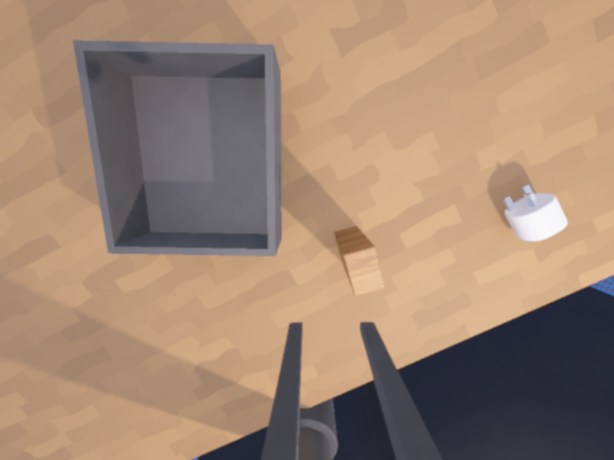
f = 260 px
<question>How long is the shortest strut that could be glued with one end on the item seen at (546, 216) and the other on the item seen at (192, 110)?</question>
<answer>24.4 cm</answer>
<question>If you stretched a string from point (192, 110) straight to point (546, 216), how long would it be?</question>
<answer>37.5 cm</answer>
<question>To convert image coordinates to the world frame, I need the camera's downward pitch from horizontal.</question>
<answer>77 deg</answer>
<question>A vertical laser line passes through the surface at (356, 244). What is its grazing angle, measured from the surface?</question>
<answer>1 deg</answer>
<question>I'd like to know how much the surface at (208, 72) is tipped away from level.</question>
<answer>89 deg</answer>
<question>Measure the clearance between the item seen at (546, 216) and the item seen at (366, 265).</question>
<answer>15.8 cm</answer>
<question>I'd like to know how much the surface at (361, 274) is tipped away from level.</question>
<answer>0 deg</answer>
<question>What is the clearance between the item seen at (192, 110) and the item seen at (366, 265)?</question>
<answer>6.0 cm</answer>
